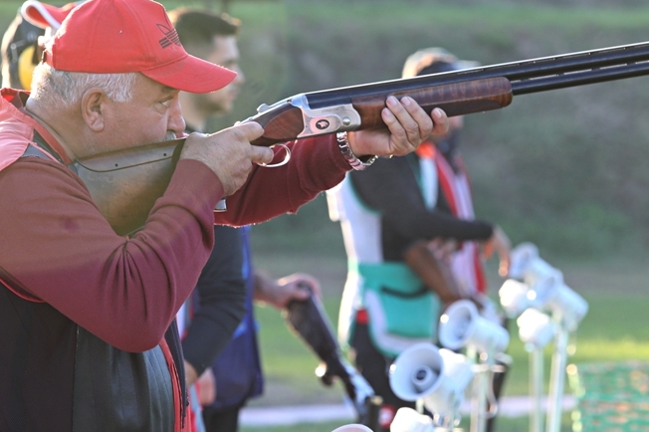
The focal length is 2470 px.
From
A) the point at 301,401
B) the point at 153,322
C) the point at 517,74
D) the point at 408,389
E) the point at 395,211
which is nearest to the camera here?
the point at 153,322

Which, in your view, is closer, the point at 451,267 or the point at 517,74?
the point at 517,74

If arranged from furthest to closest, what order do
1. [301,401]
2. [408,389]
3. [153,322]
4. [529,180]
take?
[529,180], [301,401], [408,389], [153,322]

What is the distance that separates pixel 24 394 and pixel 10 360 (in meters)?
0.07

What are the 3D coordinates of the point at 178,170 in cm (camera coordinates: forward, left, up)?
(468, 28, 9)

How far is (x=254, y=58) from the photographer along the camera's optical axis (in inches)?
1922

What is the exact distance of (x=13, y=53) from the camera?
7.78 m

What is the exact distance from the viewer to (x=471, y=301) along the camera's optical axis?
1056cm

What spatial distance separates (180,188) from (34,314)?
0.37 m

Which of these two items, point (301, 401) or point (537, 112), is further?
point (537, 112)

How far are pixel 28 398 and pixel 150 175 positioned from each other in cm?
54

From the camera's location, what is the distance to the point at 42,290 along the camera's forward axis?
421 cm

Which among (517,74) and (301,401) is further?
(301,401)

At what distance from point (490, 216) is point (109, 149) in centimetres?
4064

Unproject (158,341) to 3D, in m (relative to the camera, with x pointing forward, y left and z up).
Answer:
(4.46, 0.30, -0.23)

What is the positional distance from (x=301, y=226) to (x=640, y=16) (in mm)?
12851

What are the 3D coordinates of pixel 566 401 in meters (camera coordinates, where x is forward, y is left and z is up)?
(19.36, -1.90, -1.46)

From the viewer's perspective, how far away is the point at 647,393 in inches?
509

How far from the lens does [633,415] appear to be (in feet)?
36.7

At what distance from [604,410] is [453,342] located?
269cm

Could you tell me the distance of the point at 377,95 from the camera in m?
5.57

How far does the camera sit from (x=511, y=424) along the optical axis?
17.8 meters

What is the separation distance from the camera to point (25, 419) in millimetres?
4468
